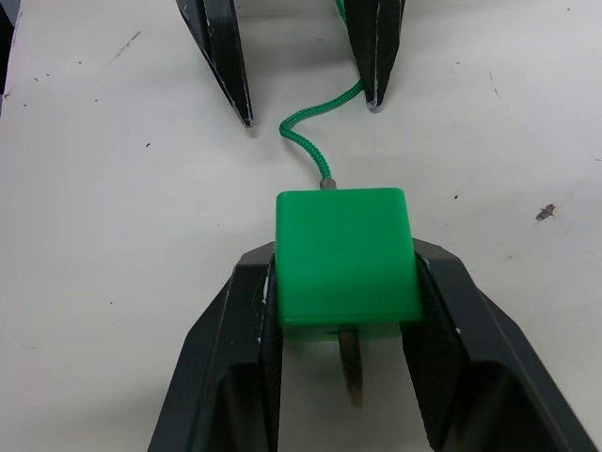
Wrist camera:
Need to know if the spot at 103,276 is further from the camera than the spot at 295,222. Yes
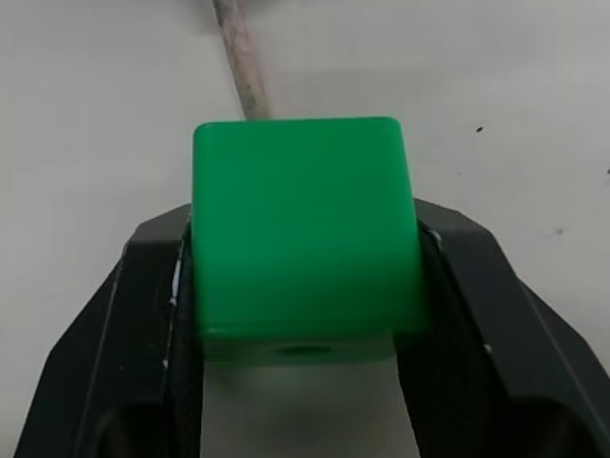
Need to know if the spot at 98,6 is further from the camera than the spot at 423,446. Yes
